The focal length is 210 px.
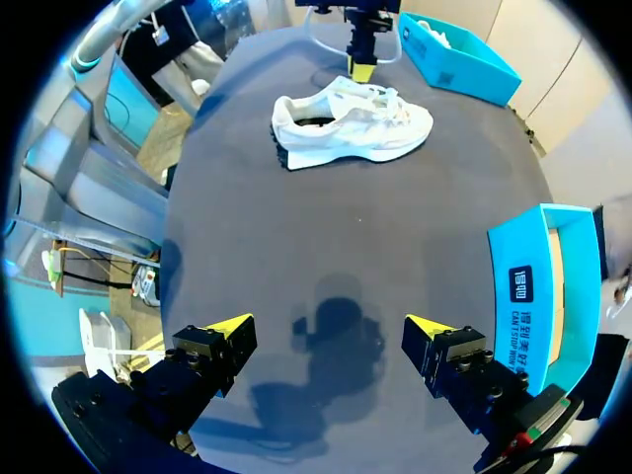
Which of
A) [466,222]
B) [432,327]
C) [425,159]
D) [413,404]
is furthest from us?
[425,159]

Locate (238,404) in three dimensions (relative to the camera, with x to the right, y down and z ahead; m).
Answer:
(-0.164, 0.290, 0.262)

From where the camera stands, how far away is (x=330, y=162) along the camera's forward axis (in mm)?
346

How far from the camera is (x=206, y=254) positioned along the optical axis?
0.322m

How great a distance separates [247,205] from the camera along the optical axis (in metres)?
0.336

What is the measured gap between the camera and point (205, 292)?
308mm

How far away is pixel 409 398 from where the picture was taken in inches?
9.99

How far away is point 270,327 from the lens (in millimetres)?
292

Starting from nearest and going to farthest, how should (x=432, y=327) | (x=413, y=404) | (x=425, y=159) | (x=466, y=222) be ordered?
1. (x=432, y=327)
2. (x=413, y=404)
3. (x=466, y=222)
4. (x=425, y=159)

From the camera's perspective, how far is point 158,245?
0.656m

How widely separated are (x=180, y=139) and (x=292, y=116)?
183.6cm

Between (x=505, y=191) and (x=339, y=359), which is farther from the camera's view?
(x=505, y=191)

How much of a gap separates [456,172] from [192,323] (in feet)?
1.876

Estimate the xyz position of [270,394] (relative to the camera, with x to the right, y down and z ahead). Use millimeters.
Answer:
(-99, 251, 267)

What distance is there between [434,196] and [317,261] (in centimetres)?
23.0

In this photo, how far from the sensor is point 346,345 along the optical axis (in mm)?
282

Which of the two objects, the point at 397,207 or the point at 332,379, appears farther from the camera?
the point at 397,207

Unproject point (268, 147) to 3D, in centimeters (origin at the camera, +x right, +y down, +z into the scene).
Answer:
(-12.0, -18.5, 36.1)

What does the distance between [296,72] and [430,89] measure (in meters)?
0.360

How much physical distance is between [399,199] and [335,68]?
42.3cm

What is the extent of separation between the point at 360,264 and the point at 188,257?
12.26 inches

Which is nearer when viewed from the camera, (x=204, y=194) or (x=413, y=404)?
(x=413, y=404)

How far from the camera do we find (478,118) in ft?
1.192
